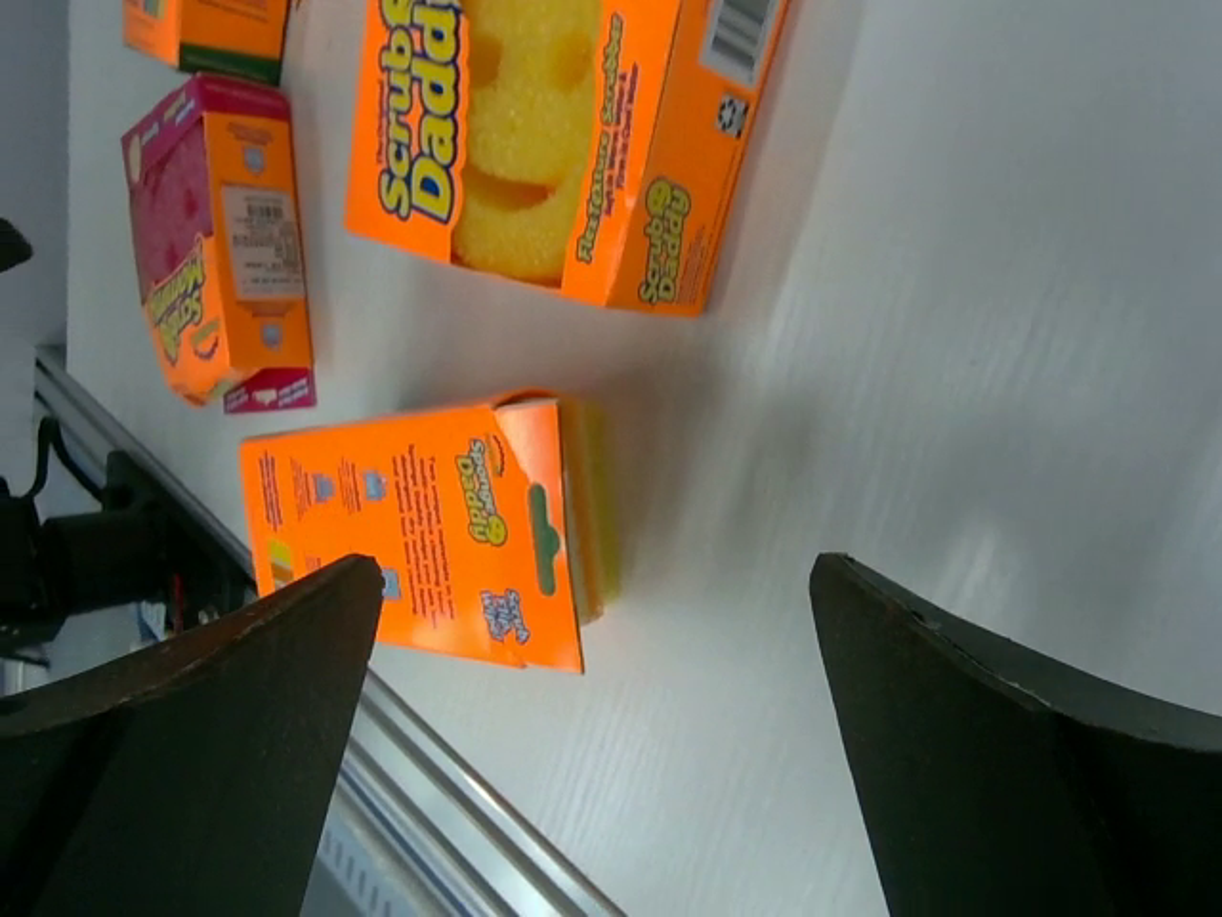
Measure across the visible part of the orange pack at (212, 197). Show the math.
Actual span ≈ 17.5 cm
Opposite edges: (201, 75), (232, 411)
Span in the image = sqrt((232 - 201)^2 + (411 - 75)^2) = 337 px
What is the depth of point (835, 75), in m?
0.191
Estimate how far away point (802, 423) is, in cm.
20.7
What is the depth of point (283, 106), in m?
0.352
